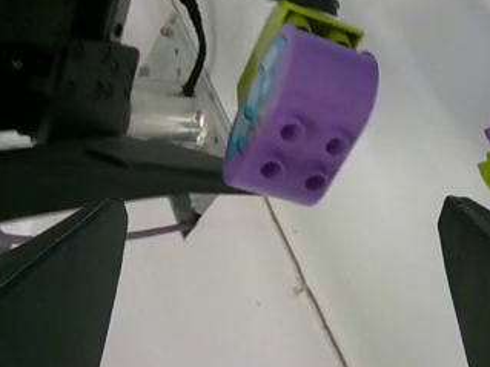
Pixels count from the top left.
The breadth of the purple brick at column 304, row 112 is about 40 mm.
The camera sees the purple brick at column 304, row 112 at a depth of 190 mm.
